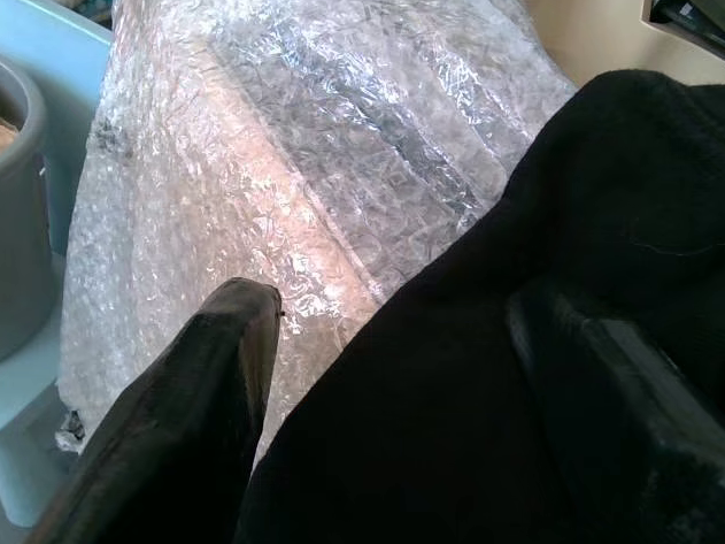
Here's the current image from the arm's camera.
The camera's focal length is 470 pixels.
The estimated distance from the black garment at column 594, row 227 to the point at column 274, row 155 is 3.1 inches.
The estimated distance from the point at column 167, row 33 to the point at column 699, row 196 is 6.3 inches.
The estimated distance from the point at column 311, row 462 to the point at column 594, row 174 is 3.3 inches.
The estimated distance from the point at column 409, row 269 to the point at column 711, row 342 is 2.4 inches.
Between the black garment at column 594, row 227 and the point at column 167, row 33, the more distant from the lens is the point at column 167, row 33.
